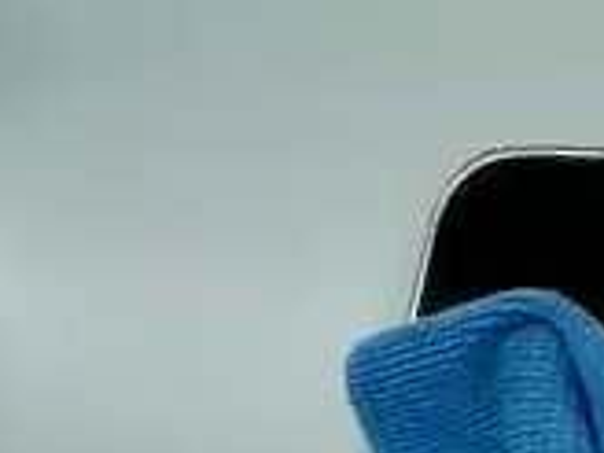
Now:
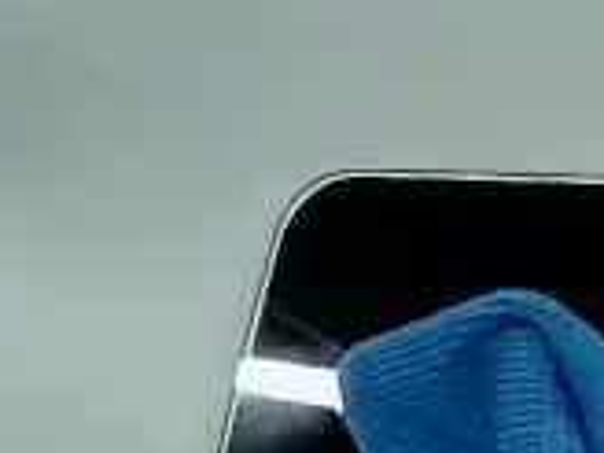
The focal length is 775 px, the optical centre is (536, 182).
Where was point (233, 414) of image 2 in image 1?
hidden
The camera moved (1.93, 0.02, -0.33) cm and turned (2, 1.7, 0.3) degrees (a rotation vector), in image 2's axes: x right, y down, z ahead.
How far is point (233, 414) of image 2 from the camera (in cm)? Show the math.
Match in image 1: hidden, so can't triangulate
Depth by eye ≈ 16.0 cm
